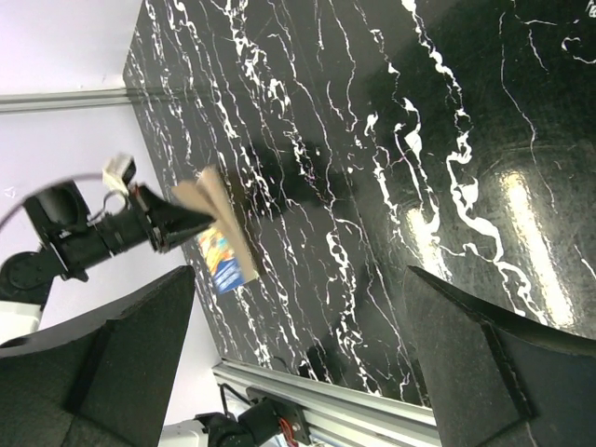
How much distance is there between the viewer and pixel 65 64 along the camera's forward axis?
2.462 feet

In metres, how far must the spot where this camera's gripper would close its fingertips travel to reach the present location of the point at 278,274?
0.388

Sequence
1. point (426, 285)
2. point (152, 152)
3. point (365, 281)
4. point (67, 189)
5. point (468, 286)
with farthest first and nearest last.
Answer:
point (152, 152)
point (67, 189)
point (365, 281)
point (468, 286)
point (426, 285)

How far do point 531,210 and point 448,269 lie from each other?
0.278 ft

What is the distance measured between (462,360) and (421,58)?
25.0 centimetres

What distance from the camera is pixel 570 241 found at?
0.233m

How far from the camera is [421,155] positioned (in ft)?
0.985

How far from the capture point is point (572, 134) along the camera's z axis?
217 mm

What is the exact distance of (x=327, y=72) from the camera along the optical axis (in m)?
0.355

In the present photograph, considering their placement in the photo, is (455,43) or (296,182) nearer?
(455,43)

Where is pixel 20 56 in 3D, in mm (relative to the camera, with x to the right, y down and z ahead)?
(-532, -323, 682)

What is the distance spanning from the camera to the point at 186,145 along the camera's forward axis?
0.667 meters

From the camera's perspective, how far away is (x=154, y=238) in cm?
54.6

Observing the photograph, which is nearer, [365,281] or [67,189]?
[365,281]

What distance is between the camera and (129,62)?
792mm

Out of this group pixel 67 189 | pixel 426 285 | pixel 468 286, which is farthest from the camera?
pixel 67 189

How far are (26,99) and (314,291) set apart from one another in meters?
0.791

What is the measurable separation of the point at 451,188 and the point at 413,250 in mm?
70

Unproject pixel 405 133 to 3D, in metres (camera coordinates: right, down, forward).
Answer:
(0.087, -0.079, 0.306)

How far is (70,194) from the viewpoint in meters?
0.465

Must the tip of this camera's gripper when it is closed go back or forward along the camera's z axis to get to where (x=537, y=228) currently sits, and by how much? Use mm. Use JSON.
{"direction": "forward", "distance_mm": 96}

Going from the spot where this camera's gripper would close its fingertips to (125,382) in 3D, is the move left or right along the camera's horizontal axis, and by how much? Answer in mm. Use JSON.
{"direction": "left", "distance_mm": 43}

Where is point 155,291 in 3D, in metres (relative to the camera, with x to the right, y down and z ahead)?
(-0.046, 0.020, 0.115)

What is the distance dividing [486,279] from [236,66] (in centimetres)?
39.1

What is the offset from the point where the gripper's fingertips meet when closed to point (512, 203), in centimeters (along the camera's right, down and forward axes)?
(15.0, -3.6, 10.5)

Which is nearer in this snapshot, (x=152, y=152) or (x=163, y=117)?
(x=163, y=117)

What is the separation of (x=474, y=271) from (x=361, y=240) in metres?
0.120
